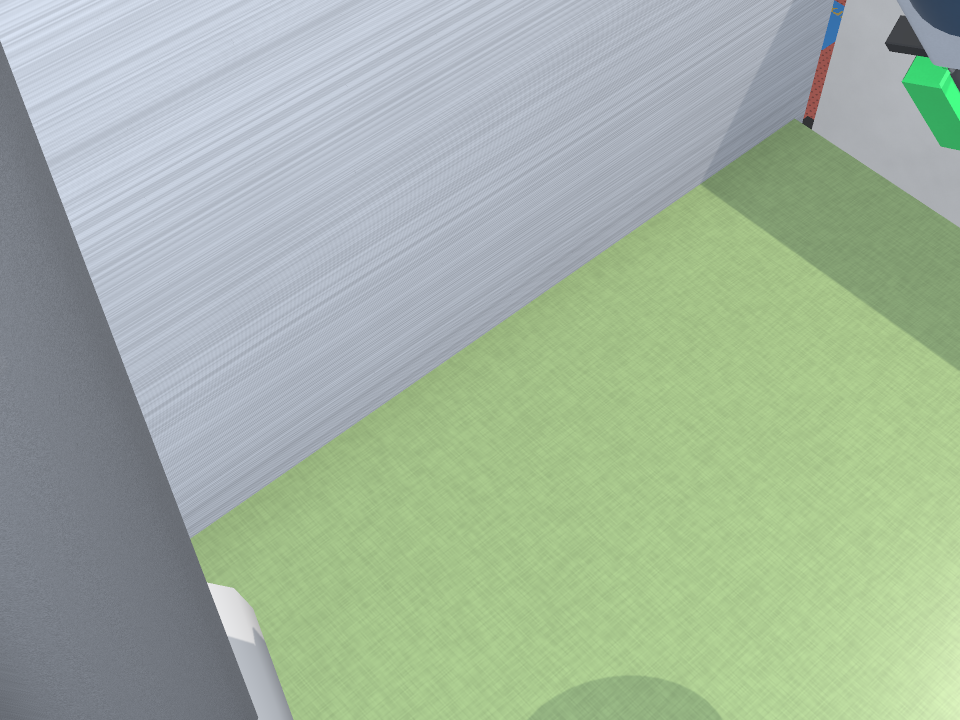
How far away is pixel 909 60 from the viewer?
37.20 inches

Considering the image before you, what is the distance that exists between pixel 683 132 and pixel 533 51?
20.0 cm

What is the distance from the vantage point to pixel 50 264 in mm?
272

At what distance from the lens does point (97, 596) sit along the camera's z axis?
34.3cm

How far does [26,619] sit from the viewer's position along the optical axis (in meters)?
0.335

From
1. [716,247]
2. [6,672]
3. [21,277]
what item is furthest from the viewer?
[716,247]

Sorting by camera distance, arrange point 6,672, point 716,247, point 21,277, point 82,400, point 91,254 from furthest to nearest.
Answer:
point 716,247
point 91,254
point 6,672
point 82,400
point 21,277

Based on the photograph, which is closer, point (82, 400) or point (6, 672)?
point (82, 400)

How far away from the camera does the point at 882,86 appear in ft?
3.205

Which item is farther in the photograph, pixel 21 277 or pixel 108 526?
pixel 108 526

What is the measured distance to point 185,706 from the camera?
0.413 m

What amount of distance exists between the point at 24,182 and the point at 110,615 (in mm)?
139

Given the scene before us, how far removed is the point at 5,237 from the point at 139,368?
38.6 centimetres

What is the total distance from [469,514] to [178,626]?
0.388m

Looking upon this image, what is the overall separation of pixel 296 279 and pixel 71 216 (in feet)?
0.497

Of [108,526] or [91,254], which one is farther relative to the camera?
[91,254]

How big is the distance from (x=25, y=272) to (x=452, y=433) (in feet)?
1.790

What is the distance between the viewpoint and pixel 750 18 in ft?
2.741

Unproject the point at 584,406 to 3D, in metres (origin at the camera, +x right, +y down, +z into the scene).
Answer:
(0.063, 0.028, 0.814)

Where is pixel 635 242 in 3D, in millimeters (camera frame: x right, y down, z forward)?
(104, -79, 897)

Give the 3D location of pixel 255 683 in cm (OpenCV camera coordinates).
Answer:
(-8.6, 12.4, 51.3)

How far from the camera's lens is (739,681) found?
2.317 ft

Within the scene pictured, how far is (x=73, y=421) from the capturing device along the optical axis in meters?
0.299
